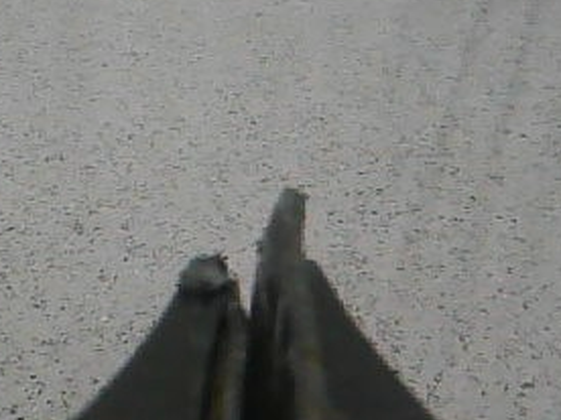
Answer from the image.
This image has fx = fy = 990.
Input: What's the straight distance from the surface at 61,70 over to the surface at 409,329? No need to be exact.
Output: about 281 mm
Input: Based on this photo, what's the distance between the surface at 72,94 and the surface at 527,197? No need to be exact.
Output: about 246 mm
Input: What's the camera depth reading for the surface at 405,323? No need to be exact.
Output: about 388 mm
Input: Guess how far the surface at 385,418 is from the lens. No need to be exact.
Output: about 85 mm
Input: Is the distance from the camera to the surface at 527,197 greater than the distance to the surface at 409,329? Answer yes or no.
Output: yes
